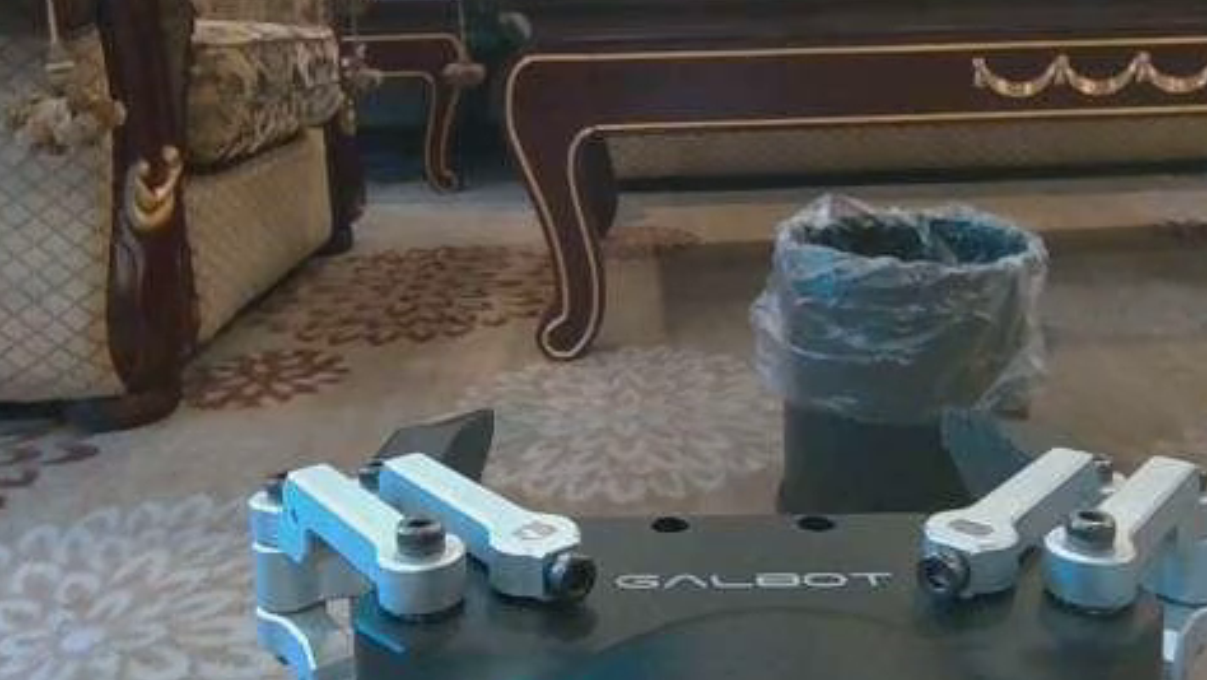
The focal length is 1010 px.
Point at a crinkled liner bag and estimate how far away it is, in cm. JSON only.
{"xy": [895, 314], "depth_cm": 79.5}
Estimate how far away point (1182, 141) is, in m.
2.521
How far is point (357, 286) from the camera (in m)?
1.769
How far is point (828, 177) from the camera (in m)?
2.546
